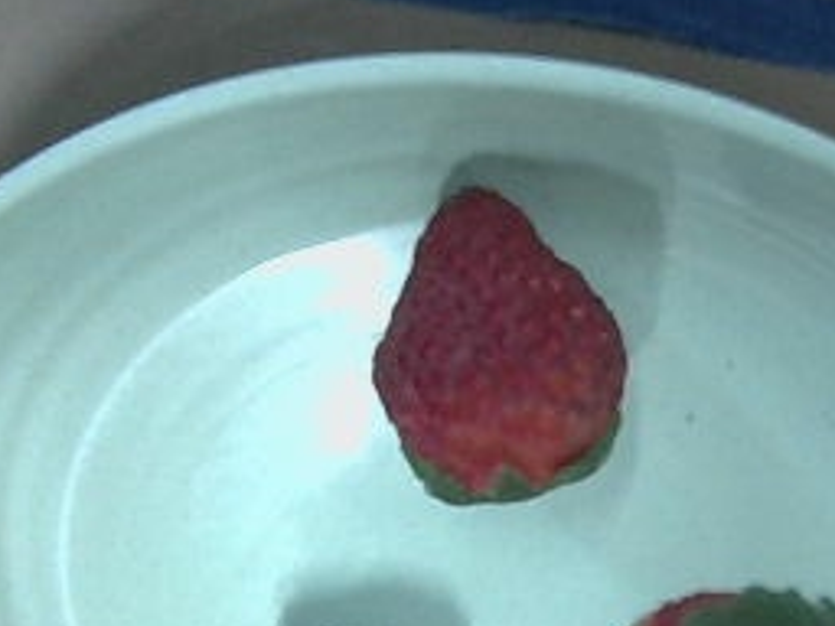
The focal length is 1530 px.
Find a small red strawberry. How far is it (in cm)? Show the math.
Position in the image: (500, 357)
Endpoints: (412, 270), (583, 475)
Apparent size = sqrt((583 - 412)^2 + (475 - 270)^2) = 267 px
Physical size: about 3.3 cm
Depth = focal length * physical size / apparent size = 1530 * 3.3 / 267 = 18.9 cm
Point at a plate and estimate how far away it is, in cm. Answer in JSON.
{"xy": [96, 471], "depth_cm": 21.5}
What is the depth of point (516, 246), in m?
0.18
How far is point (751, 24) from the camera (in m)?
0.19
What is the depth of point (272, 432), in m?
0.21
